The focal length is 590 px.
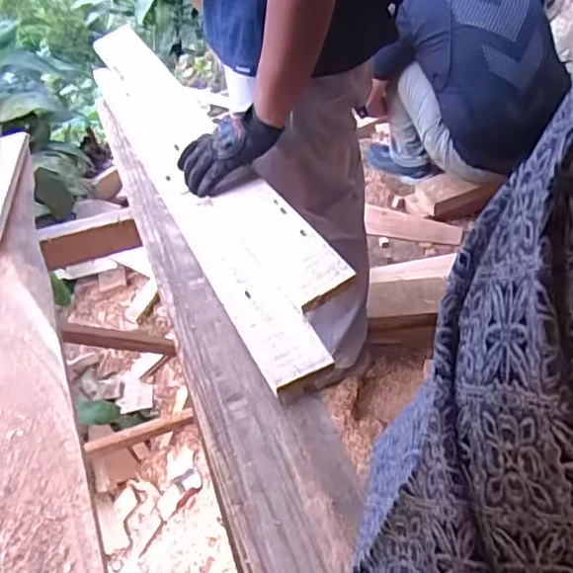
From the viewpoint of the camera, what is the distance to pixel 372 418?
1477mm

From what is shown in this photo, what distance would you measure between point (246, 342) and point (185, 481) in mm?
852

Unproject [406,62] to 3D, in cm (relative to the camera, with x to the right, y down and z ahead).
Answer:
(36.2, -67.5, 179.1)

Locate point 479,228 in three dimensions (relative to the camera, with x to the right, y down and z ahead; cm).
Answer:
(7.4, -2.2, 22.9)

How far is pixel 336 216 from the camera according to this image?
1.175 meters

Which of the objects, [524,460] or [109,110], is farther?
[109,110]

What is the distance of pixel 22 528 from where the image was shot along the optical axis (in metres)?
0.673

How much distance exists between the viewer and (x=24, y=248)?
3.422 feet

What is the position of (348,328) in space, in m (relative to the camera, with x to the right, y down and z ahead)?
(0.140, 0.096, 1.351)

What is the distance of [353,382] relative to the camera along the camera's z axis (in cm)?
151.6

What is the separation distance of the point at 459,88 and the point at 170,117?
972 millimetres

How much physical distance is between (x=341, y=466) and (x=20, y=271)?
61.8cm

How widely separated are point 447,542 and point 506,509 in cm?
3.1

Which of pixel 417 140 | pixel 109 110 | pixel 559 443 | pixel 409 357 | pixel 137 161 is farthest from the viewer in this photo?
pixel 417 140

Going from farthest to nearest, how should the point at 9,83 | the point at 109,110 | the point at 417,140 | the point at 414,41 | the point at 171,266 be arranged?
1. the point at 9,83
2. the point at 417,140
3. the point at 414,41
4. the point at 109,110
5. the point at 171,266

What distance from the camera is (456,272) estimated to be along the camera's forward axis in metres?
0.224

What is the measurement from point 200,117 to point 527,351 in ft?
3.397

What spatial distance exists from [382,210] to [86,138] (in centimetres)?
142.0

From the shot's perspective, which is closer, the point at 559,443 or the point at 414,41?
the point at 559,443

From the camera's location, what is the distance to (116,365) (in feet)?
5.760

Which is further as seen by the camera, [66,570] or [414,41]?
[414,41]

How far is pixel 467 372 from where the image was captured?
0.204 metres

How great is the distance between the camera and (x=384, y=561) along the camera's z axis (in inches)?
9.74
